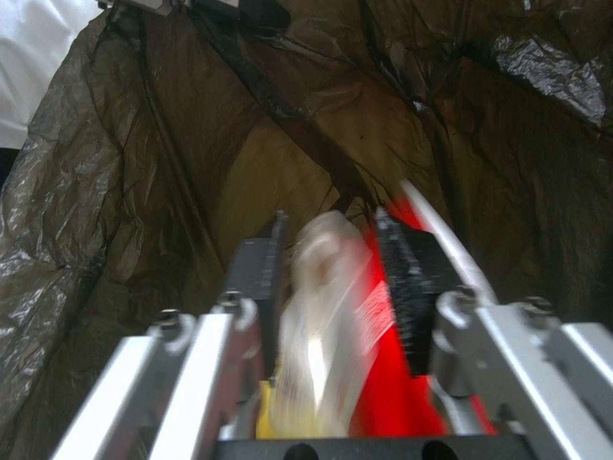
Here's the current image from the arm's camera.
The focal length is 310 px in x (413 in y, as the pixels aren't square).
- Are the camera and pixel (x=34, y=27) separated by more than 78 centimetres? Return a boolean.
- False
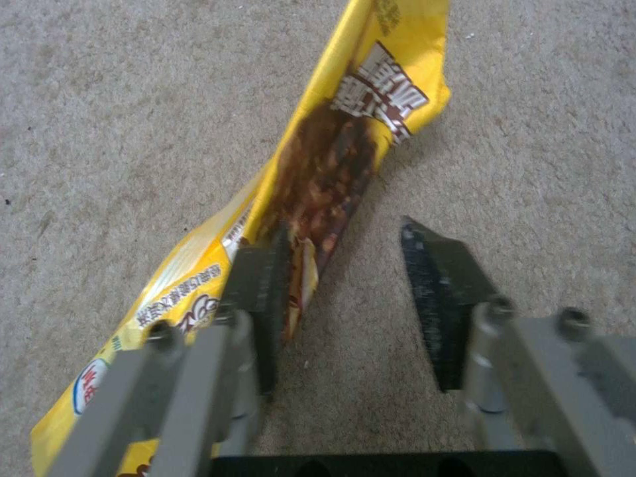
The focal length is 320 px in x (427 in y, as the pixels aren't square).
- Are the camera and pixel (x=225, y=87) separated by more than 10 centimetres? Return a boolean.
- True
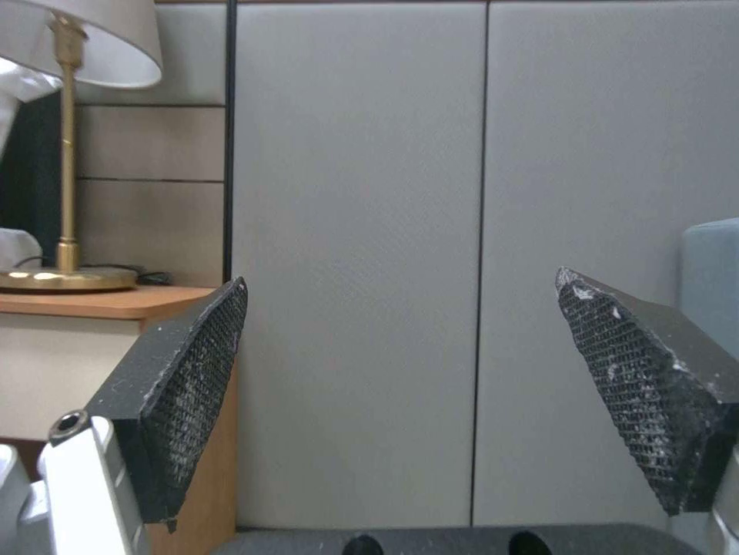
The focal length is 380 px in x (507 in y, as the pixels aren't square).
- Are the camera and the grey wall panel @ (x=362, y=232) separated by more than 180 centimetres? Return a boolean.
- False
